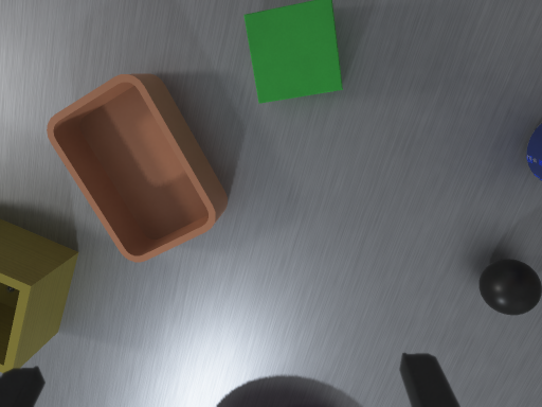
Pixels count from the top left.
Operator: quick q: the ball at (x=510, y=286) under 50 centimetres from the cam? (yes/no)
Robot: Yes
Operator: Which is closer to the camera if you compare the block at (x=294, y=51) and the tray at (x=138, y=165)?
Robot: block
Operator: Guess how far the spot at pixel (x=146, y=10) is from the lens. Report lengths in centimetres. Leave out the unit.
Robot: 31.5
Operator: What's the range from the camera to the spot at pixel (x=64, y=105)? Report lengths in centimetres. Leave out the unit.
Robot: 34.5
Operator: What's the straight distance from the block at (x=294, y=51) over to the tray at (x=138, y=165)? Report lengths in centimetres. Leave out the unit.
Robot: 16.0
Operator: How far does the spot at pixel (x=39, y=37) lie from the point of view of this shot? Report lengths in centimetres. Leave out the unit.
Robot: 33.2
Operator: Camera-to-spot at pixel (x=150, y=164) range? Report lengths in centimetres. Leave out the unit.
Robot: 34.6
Operator: What is the direct line distance between the spot at pixel (x=362, y=374) and the ball at (x=510, y=286)? Report lengths in centimetres. Leave out the unit.
Robot: 14.7
